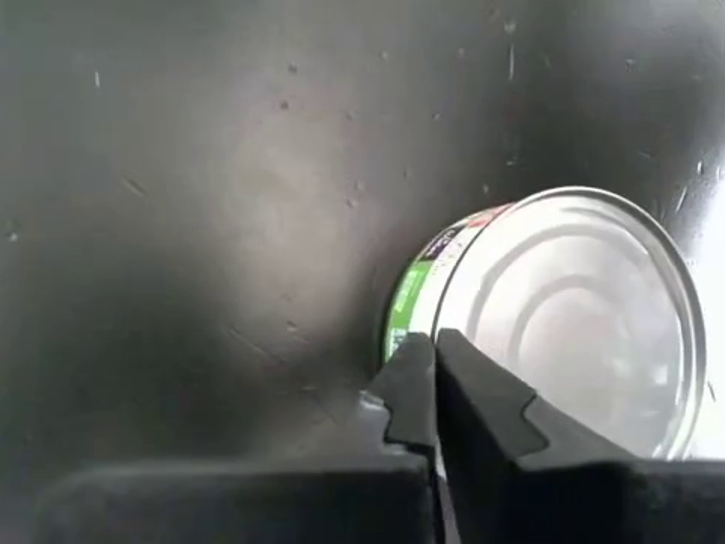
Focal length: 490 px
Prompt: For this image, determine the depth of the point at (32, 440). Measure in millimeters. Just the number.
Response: 98

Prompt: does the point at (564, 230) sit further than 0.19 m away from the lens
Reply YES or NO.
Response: NO

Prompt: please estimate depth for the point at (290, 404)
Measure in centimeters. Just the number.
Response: 11.5

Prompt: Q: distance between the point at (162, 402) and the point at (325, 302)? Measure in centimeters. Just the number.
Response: 4.1

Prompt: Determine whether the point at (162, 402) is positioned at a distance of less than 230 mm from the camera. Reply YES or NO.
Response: YES

